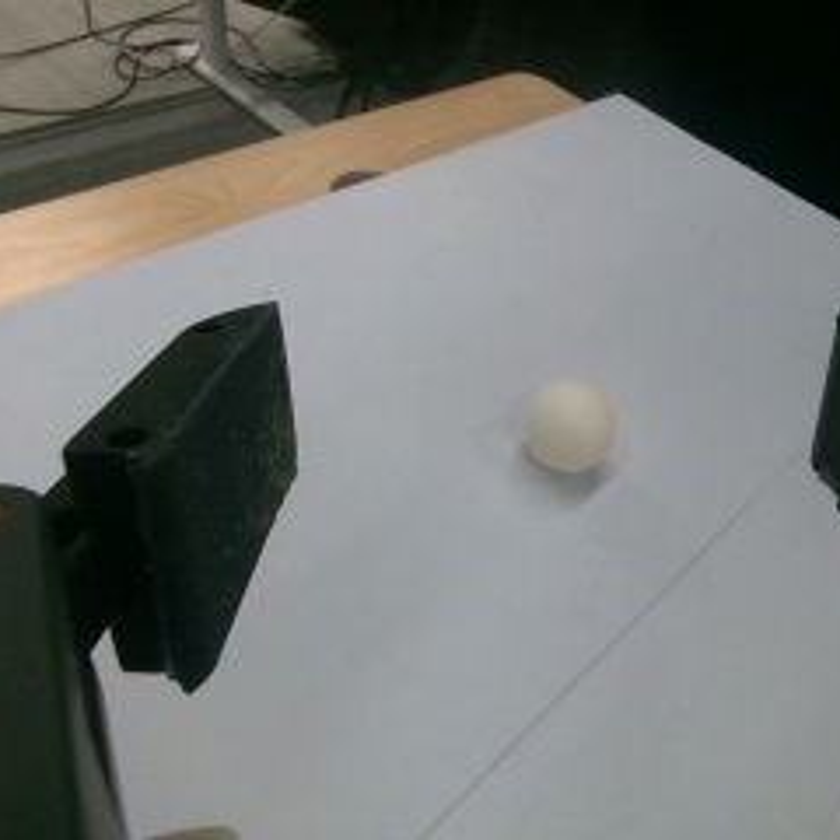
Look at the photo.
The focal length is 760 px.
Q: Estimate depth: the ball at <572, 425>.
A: 13 inches
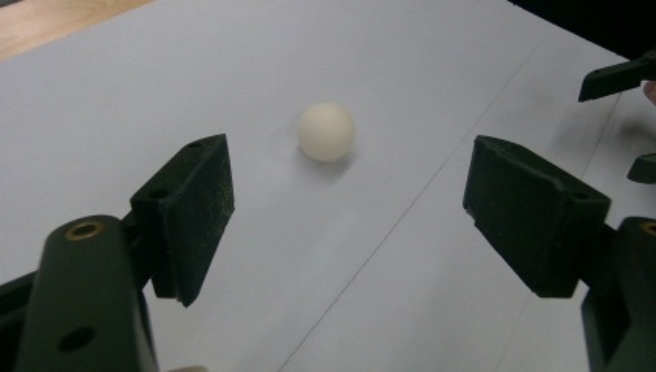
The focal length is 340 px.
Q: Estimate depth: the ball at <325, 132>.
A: 8 inches
